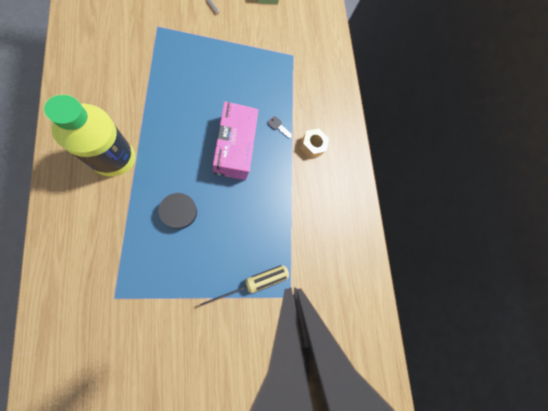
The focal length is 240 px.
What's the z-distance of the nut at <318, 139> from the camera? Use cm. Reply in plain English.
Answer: From the lens, the nut at <318, 139> is about 41.0 cm away.
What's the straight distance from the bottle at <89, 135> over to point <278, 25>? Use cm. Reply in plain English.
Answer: The segment joining the bottle at <89, 135> and point <278, 25> has a length of 38.3 cm.
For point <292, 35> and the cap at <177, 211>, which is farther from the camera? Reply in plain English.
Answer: Comparing how far point <292, 35> and the cap at <177, 211> are from the camera, the farther is point <292, 35>.
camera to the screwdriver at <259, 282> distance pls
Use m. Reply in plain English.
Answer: Along the camera's viewing axis, the screwdriver at <259, 282> is 0.328 m out.
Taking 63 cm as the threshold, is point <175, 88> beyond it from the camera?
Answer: no
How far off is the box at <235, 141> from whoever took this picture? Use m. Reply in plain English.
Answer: The camera sees the box at <235, 141> at a depth of 0.342 m.
